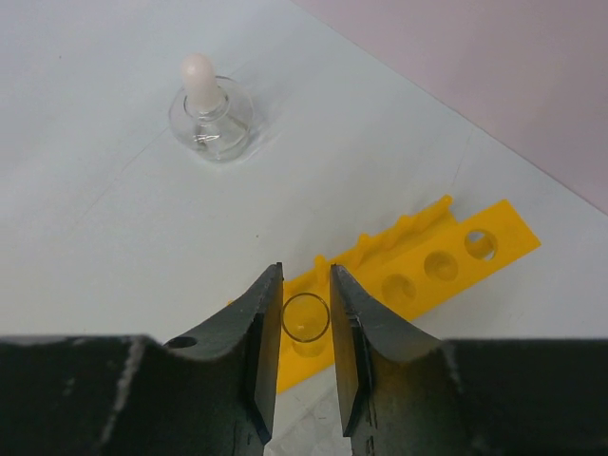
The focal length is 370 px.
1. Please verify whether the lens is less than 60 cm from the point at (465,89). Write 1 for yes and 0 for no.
1
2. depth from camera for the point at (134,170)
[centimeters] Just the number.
37.5
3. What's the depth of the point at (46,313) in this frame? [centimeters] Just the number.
32.8
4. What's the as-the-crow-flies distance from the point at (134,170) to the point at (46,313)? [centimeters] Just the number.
15.4
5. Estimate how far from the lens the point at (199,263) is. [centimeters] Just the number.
33.9
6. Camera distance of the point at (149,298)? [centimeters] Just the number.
32.9
